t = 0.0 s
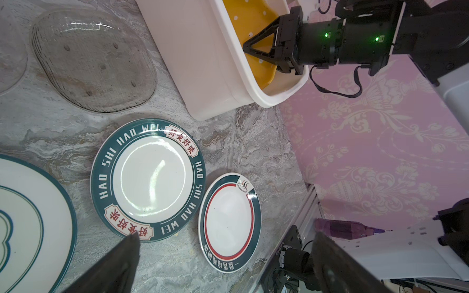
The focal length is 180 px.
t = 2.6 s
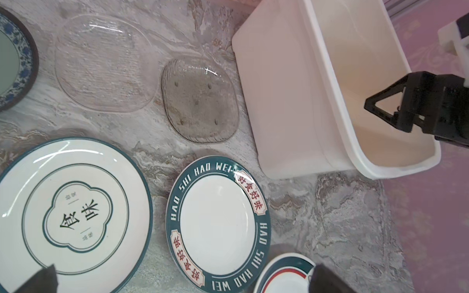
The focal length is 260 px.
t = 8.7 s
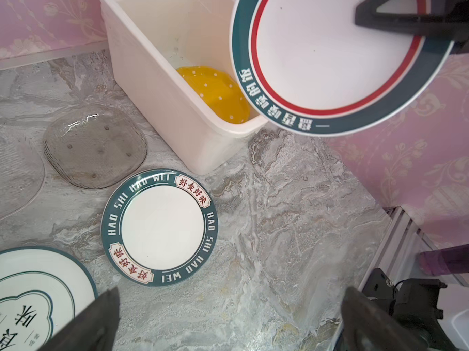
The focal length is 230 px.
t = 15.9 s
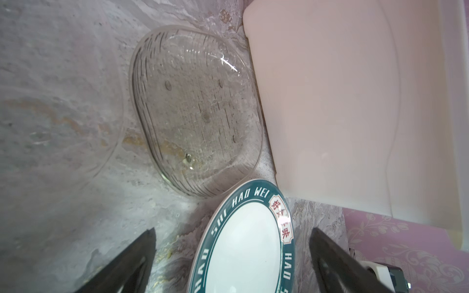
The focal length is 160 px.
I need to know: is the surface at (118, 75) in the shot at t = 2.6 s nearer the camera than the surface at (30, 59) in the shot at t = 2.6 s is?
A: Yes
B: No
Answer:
B
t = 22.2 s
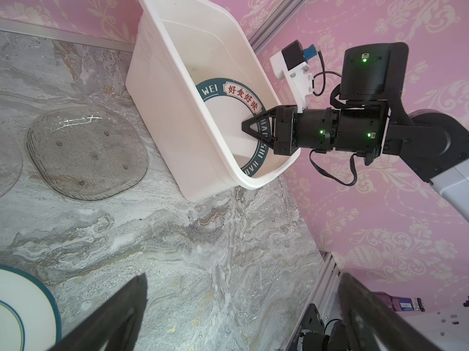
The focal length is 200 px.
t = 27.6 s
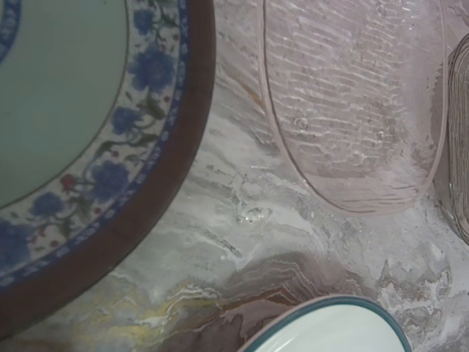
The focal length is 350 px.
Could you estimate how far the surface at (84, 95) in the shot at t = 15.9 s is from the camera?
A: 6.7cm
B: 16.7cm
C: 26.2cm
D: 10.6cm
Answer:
D
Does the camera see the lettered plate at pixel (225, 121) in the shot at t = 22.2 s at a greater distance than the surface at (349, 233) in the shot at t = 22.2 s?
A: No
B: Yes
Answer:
A
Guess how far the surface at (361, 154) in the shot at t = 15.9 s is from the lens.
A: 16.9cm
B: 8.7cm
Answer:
A
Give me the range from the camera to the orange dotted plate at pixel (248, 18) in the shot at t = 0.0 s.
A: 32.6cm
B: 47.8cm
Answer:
A
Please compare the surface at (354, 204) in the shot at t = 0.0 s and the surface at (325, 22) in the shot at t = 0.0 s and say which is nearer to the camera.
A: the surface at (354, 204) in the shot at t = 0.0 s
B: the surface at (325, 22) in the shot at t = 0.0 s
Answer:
B
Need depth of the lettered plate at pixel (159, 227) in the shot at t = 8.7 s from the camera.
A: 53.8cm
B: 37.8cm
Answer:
B
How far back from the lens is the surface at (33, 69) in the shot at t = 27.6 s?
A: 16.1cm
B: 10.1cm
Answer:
B
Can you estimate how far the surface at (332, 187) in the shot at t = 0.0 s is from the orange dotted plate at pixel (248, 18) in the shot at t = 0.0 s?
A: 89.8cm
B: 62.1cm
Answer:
B
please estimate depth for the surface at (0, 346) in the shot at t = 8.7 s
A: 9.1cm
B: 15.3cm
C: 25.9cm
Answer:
C
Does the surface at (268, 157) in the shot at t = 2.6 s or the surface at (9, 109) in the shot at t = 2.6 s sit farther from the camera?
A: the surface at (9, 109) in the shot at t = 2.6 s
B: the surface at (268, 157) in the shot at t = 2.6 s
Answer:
B
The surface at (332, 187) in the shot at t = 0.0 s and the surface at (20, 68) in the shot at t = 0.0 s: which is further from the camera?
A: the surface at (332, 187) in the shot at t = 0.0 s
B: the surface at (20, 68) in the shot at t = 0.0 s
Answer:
A
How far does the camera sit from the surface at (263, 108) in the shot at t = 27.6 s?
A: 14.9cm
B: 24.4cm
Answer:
A
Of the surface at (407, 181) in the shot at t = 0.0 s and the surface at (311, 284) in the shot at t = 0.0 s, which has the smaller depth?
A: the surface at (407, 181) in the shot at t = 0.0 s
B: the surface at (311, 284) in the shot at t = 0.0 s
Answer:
B
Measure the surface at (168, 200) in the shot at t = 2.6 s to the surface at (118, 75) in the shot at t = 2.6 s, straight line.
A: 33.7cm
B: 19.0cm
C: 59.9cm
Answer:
B
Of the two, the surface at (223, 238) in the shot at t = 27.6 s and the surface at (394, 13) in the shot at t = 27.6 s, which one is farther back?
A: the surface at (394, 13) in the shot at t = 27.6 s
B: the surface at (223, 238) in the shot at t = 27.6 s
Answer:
A
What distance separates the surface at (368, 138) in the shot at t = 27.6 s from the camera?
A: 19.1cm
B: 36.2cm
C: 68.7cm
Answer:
A
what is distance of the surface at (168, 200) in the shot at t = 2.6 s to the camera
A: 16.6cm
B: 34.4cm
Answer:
B
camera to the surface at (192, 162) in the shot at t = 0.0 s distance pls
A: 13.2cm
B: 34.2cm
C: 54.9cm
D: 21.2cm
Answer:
B
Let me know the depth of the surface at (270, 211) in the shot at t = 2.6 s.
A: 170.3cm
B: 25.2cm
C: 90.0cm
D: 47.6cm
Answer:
D
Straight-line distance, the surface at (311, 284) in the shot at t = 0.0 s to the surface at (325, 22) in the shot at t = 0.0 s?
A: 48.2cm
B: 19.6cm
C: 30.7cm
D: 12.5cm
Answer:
A
